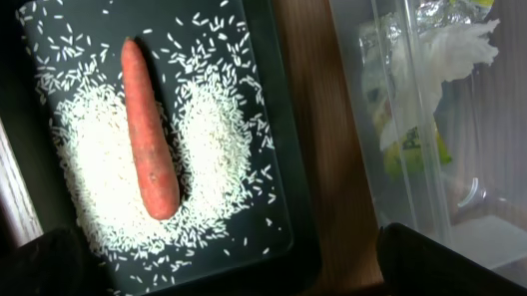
In its own frame, the gripper should go toward the black tray at (x=264, y=277) by 35 mm right and 165 mm down.
In the photo, the carrot is found to the left of the gripper.
The fingertips would draw level with the black tray at (x=264, y=277) after a forward move of 122 mm.
The approach-axis offset between the TCP and the carrot is 135 mm.
